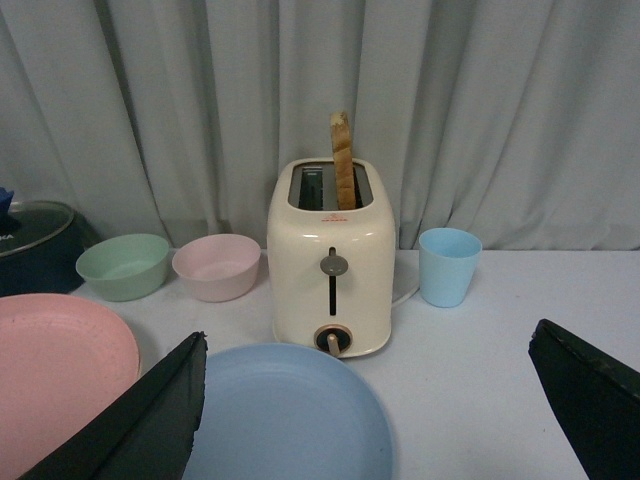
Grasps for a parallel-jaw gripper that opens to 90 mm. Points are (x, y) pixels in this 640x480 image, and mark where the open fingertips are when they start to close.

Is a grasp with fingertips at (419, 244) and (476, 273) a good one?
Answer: No

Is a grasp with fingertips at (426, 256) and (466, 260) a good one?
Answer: No

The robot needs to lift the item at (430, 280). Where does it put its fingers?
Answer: [[410, 253], [483, 267]]

